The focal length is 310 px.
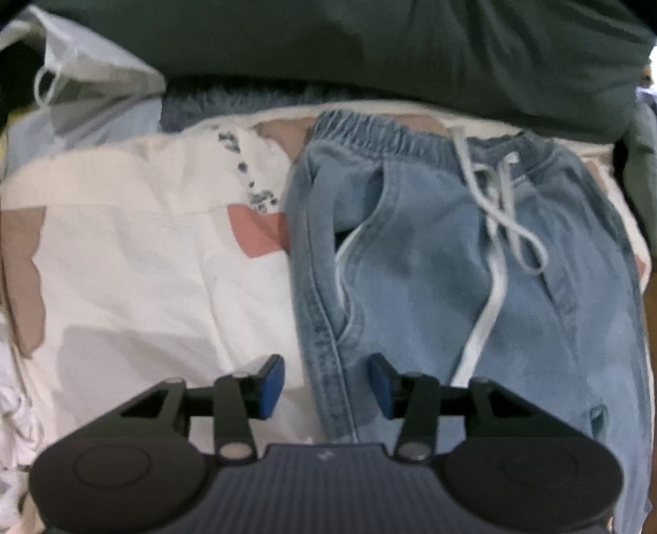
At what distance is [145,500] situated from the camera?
0.037 m

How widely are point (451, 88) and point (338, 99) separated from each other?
0.421 feet

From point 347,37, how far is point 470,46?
12.6 centimetres

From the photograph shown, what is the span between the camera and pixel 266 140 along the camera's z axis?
0.709 feet

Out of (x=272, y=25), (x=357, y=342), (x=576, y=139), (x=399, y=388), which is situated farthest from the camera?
(x=576, y=139)

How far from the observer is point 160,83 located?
20.4 cm

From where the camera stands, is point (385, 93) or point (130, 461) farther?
point (385, 93)

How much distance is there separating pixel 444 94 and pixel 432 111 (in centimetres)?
2.6

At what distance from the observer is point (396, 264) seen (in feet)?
0.534

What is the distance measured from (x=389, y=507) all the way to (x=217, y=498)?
0.100ft

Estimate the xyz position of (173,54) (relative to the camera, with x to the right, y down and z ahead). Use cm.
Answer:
(-13.9, -20.4, 18.5)

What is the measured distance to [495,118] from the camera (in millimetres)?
298

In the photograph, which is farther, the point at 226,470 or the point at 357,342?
the point at 357,342

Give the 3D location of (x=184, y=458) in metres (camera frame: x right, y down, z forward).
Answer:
(-0.031, 0.037, 0.052)

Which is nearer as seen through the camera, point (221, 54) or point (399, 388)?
point (399, 388)

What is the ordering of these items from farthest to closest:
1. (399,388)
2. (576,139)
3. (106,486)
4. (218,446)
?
(576,139), (399,388), (218,446), (106,486)

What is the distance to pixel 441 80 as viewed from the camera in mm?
260

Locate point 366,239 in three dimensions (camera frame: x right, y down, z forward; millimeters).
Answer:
(18, -24, 157)

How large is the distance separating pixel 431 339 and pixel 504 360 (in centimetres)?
5.2

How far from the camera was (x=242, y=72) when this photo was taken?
23.8 centimetres

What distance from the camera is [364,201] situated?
16.4 centimetres

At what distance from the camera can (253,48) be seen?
214mm

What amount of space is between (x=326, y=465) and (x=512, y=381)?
0.151 metres
